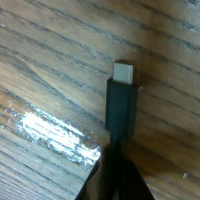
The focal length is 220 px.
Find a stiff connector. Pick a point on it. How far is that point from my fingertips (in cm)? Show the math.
Where the fingertips would meet: at (120, 170), depth ≈ 9.5 cm
Stiff connector: at (122, 83), depth ≈ 8.3 cm
Ahead = object depth − fingertip depth = 8.3 − 9.5 = -1.2 cm
Right of the fingertips ≈ 0.1 cm
Down from the fingertips ≈ -3.7 cm
Total distance = √(ahead² + right² + down²) = √((-1.2)² + 0.1² + (-3.7)²) = 3.9 cm
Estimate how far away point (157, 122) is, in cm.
9.0
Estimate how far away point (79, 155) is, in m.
0.098
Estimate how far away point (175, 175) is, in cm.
9.7
